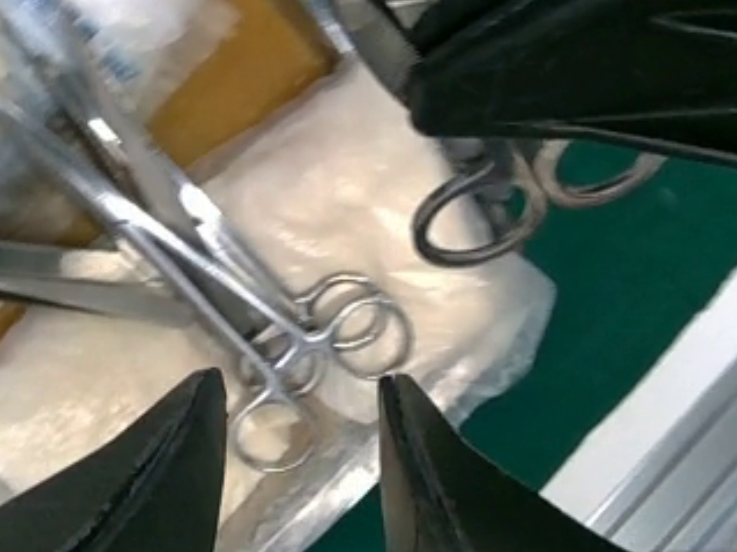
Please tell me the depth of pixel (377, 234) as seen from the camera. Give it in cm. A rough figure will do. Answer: Somewhere near 29cm.
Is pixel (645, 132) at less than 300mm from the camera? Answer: yes
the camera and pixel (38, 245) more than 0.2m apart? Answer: yes
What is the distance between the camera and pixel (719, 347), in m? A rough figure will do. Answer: It's 0.40m away.
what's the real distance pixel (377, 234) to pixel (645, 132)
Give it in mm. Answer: That's roughly 150mm.
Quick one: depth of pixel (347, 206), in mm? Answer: That's 283mm.
